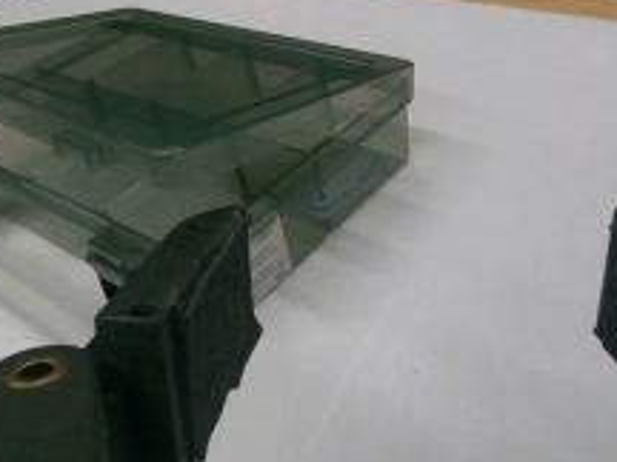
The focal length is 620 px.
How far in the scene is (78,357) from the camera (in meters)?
0.07

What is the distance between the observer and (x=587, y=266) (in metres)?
0.22

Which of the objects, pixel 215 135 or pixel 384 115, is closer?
pixel 215 135

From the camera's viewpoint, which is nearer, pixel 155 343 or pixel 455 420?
pixel 155 343

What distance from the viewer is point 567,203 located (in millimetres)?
248

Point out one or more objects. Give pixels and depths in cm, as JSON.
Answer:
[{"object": "small white label", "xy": [269, 260], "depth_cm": 23.0}]

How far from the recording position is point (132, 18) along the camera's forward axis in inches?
14.06

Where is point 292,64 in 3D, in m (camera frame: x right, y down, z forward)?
(-0.007, -0.081, 0.306)

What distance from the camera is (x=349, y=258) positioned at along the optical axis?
0.25 meters

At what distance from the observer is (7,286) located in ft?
0.89

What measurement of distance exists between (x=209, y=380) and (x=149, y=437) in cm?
1.1

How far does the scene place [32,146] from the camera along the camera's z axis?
0.31 metres

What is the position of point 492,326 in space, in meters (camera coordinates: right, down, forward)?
(0.063, 0.033, 0.207)

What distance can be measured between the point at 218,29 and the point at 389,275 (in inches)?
6.89

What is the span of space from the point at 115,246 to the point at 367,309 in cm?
9.0

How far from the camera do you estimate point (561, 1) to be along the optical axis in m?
0.46

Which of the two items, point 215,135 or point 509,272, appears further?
point 509,272
